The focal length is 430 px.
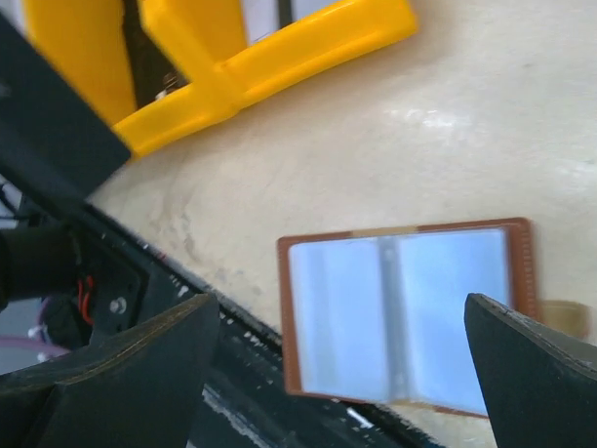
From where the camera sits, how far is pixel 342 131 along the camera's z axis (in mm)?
259

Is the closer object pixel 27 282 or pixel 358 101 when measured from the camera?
pixel 358 101

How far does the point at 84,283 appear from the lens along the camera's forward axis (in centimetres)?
39.9

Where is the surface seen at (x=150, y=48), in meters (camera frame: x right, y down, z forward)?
(-0.109, -0.131, 0.331)

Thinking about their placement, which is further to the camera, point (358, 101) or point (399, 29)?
point (358, 101)

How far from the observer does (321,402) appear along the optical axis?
0.271 meters

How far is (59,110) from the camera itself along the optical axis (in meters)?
0.217

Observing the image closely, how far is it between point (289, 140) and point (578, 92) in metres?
0.168

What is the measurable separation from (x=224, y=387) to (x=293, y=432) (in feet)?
0.211

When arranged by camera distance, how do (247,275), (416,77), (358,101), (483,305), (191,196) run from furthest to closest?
(191,196) → (247,275) → (358,101) → (416,77) → (483,305)

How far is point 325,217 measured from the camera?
0.268 meters

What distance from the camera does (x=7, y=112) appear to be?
20.4cm

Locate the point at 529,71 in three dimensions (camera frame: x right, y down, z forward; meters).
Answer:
(0.113, -0.075, 0.197)

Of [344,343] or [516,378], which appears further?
[344,343]

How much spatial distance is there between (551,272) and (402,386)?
102mm

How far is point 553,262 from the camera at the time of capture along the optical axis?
0.193 m

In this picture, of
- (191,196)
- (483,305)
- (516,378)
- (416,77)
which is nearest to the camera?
(516,378)

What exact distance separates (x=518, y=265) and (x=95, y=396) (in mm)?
181

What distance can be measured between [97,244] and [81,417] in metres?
0.350

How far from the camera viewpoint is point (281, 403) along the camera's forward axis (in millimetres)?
290

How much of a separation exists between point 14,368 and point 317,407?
39.8 cm

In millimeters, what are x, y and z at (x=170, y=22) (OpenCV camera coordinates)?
(-66, -104, 230)

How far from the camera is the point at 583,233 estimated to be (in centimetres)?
18.5
